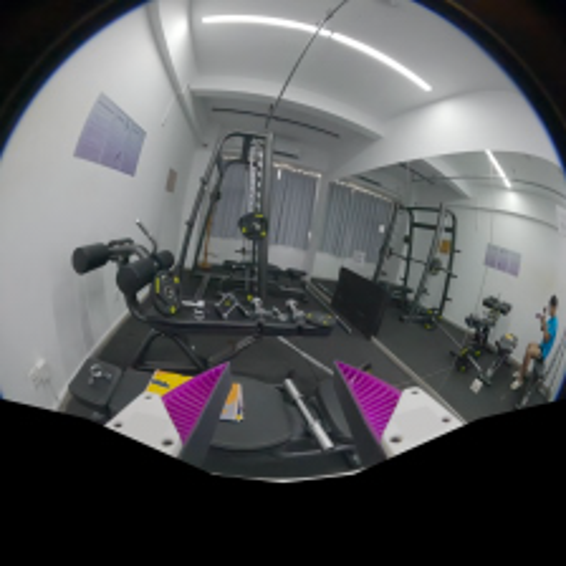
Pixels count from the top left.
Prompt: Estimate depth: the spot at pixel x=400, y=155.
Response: about 2.24 meters

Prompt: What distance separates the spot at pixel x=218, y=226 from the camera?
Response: about 4.75 meters

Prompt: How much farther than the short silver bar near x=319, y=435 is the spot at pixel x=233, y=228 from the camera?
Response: about 4.20 meters

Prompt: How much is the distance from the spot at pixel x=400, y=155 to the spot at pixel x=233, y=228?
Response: about 3.76 meters

